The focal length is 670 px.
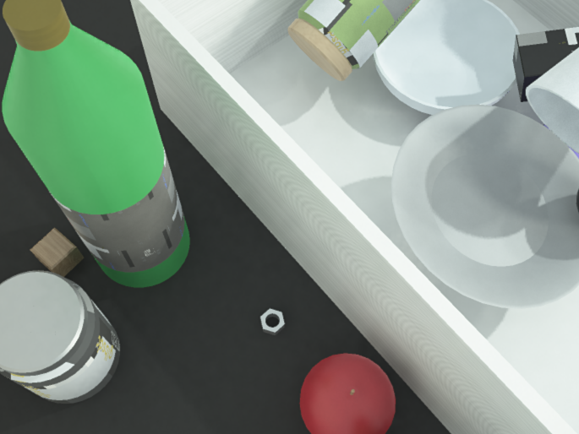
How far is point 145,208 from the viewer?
1.605 ft

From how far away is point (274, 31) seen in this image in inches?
27.90

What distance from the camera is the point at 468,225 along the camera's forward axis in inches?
21.91

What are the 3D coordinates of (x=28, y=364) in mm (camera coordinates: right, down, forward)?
(-182, 103, 466)

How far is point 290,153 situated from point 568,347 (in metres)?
0.314

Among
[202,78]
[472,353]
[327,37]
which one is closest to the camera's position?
[472,353]

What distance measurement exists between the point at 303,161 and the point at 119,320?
242 millimetres

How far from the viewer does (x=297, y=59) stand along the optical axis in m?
0.719

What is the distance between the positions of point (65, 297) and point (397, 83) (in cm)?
39.8

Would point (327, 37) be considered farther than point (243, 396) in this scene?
Yes

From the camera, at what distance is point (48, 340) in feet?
1.554

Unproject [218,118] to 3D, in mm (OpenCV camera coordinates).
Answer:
(-58, -81, 554)

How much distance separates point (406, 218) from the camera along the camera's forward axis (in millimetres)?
535

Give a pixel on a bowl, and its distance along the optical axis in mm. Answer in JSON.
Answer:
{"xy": [449, 52], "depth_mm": 721}

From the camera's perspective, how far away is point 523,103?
0.700m

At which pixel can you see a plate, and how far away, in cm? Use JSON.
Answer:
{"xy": [494, 206], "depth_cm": 56.8}

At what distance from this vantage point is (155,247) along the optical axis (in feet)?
1.799

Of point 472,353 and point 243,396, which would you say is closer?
point 472,353

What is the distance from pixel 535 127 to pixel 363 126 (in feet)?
0.558

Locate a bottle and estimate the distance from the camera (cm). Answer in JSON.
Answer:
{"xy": [93, 140], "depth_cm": 39.7}

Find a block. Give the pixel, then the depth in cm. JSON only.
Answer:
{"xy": [57, 252], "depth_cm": 59.3}
